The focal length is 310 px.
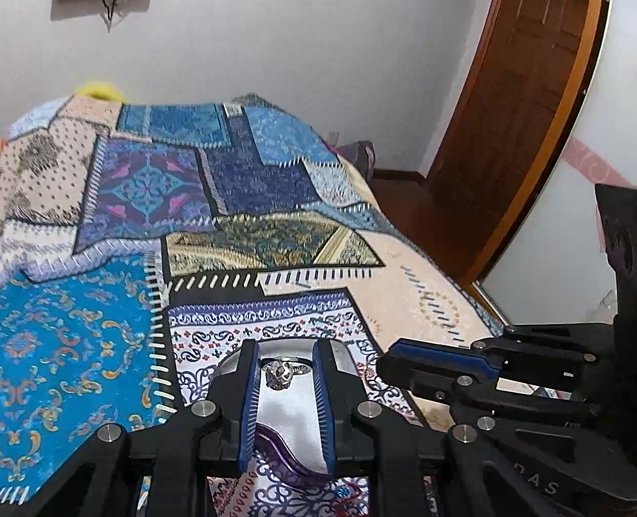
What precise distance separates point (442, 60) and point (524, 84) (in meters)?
0.548

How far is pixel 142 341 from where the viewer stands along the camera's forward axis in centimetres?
20.3

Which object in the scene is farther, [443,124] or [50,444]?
[443,124]

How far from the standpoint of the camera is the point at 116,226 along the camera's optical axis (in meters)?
0.339

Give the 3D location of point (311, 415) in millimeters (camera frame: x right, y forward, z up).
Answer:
(-2, 173, -95)

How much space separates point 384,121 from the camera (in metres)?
1.769

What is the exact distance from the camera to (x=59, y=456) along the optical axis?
110mm

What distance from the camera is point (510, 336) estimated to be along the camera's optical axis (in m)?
0.141

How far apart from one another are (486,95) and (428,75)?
0.388 metres

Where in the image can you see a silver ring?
(281, 373)

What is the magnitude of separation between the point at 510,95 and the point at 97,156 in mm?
1997

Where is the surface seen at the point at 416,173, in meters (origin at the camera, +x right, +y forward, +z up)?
(0.738, 2.207, 0.633)

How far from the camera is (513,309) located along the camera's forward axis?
42.90 inches

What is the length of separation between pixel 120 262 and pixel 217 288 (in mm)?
126

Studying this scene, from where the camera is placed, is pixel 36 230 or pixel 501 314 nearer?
pixel 36 230

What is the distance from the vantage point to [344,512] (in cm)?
14.4

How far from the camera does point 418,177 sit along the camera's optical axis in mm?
2214

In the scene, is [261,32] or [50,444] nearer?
[50,444]
